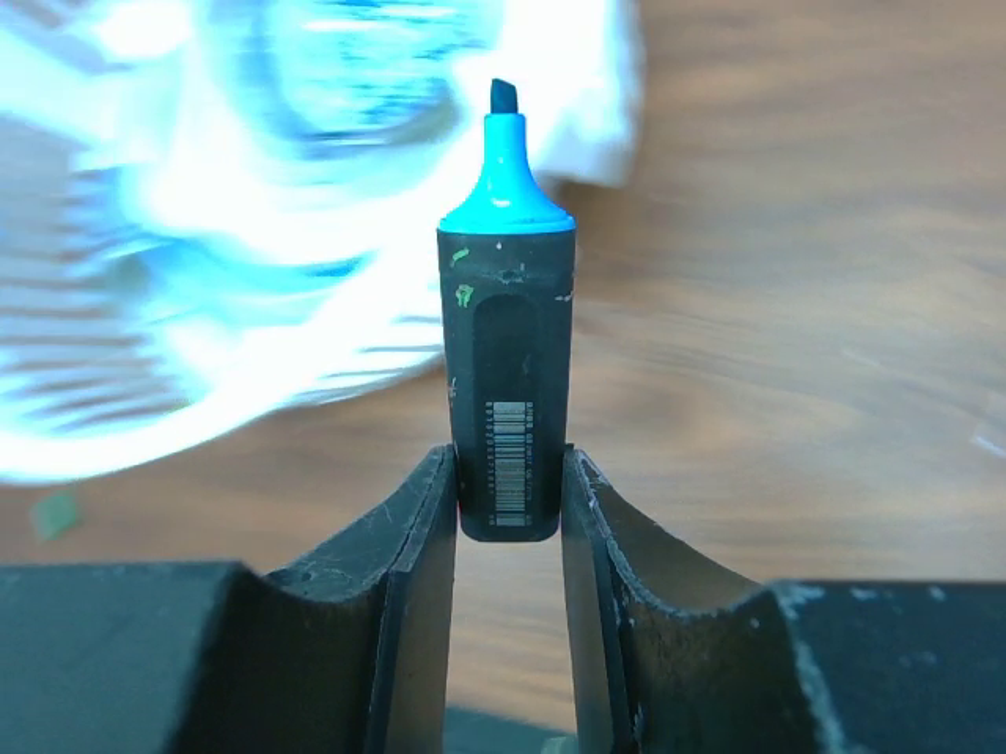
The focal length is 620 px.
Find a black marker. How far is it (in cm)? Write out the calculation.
Pixel: (506, 393)
Edges: (506, 84), (506, 541)
Apparent size = 541 - 84 = 457 px
Actual size ≈ 9.8 cm
Distance = focal length × actual size / apparent size = 620 × 9.8 / 457 = 13.3 cm
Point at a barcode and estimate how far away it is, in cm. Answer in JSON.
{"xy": [511, 456], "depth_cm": 13.7}
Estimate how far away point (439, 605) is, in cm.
10.6
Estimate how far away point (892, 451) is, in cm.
27.7
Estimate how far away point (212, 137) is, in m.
0.334
